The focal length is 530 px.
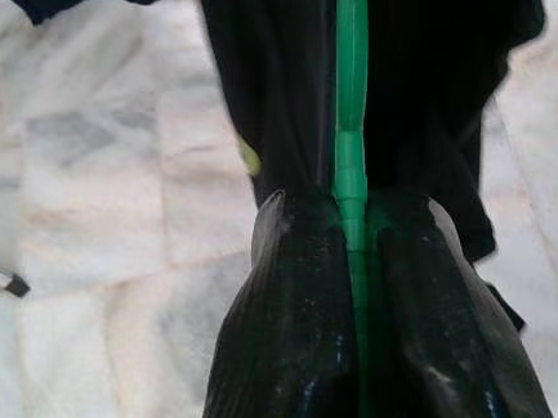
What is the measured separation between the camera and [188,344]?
0.821 m

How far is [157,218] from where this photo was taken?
89.6cm

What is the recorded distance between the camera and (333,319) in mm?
59

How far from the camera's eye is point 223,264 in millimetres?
850

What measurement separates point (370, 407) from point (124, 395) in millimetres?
821

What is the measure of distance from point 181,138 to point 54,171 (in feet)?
0.787

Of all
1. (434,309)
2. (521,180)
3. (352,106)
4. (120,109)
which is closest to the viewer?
(434,309)

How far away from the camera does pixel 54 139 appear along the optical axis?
0.985m

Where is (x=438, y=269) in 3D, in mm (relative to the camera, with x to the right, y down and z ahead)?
(20, 8, 64)

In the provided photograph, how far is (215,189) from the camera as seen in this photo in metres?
0.893

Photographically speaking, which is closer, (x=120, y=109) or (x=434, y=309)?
(x=434, y=309)

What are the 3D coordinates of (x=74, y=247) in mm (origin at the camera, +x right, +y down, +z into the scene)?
(-345, 64, 908)

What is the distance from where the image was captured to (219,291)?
83.7 cm

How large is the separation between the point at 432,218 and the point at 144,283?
83.4 centimetres

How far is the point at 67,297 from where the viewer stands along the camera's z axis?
34.74 inches

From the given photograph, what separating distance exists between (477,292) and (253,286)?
28 mm

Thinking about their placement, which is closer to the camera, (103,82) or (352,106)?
(352,106)
